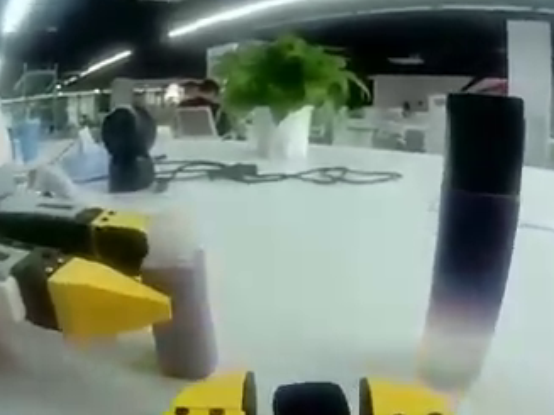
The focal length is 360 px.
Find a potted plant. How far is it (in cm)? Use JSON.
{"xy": [283, 77], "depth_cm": 77.2}
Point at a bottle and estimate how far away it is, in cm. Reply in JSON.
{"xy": [483, 148], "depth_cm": 11.6}
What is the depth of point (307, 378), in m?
0.148
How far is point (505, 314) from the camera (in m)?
0.194
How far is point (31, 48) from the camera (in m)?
3.646
